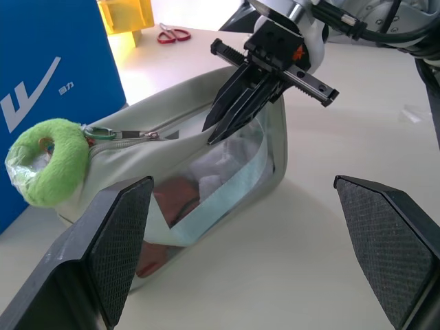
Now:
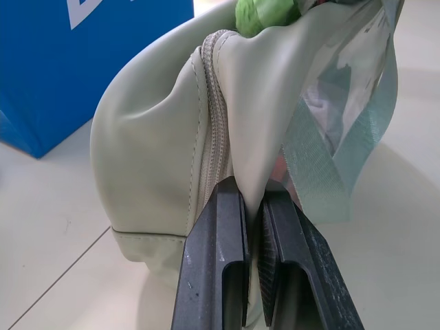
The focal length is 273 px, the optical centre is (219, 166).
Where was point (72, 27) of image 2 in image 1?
[10, 131]
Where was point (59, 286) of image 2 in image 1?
out of view
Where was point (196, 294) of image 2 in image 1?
on the gripper
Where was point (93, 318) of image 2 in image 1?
out of view
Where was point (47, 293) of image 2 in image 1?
out of view
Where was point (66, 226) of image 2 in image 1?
hidden
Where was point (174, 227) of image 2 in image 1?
hidden
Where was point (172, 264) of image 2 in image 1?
hidden
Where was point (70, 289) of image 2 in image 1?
out of view
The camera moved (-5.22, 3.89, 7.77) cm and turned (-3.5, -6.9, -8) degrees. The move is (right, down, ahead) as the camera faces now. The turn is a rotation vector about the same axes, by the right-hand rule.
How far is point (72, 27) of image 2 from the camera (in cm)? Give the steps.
In image 1: (10, 131)
Lens distortion: small
With the camera's turn undone = (10, 131) rotated by (3.5, 6.9, 8) degrees = (63, 93)
Disparity in y = 93 - 27 = 66 px
Pixels from centre = 93 - 166 = -73 px
Depth = (focal length * move down - pixels from centre * move ahead) / disparity = (273 * 3.89 - (-73) * 7.77) / 66 = (1061.97 - (-567.21)) / 66 = 1629.18 / 66 = 24.7 cm
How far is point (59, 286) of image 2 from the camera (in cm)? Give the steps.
In image 1: out of view, so can't triangulate
Depth: about 19.1 cm
